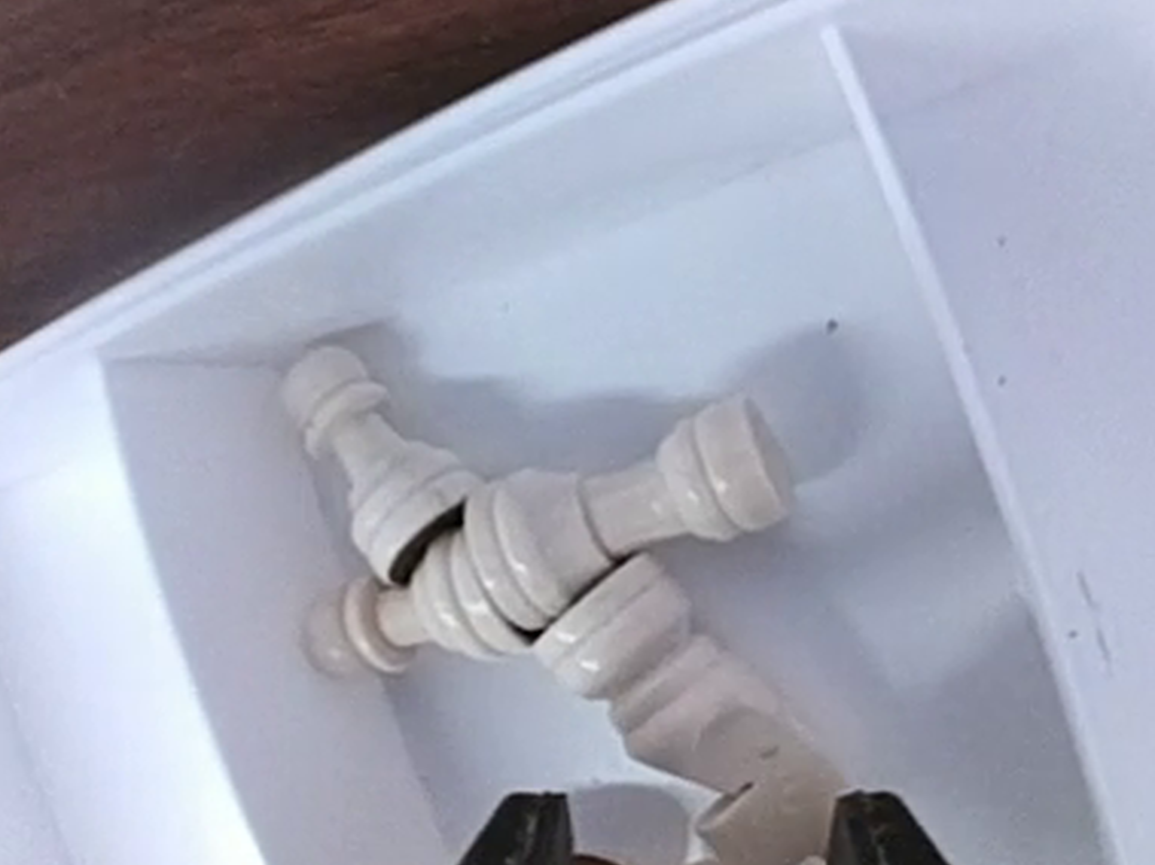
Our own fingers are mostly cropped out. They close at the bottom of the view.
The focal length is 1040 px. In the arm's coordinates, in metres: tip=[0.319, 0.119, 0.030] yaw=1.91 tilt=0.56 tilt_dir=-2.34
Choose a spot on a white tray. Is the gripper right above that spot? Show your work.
White tray: pixel (1144, 202)
Spot straight below the gripper: (713, 826)
Gap right in the image ≈ 0.046 m
Gap up in the image ≈ 0.063 m
Image right, in the arm's axes = (cos(yaw), sin(yaw)) = (cos(1.91), sin(1.91)) = (-0.333, 0.943)
Image up, in the arm's axes = (-sin(yaw), cos(yaw)) = (-0.943, -0.333)
Move = gap right · image right + gap up · image up = 0.046 · (-0.333, 0.943) + 0.063 · (-0.943, -0.333) = (-0.075, 0.022) m
Target = tip + move = (0.319, 0.119) + (-0.075, 0.022) = (0.244, 0.141) m
Distance to move = √((-0.075)² + 0.022²) = 0.078 m
Lined up (within 0.02 m)? 0.078 ≥ 0.02, so no
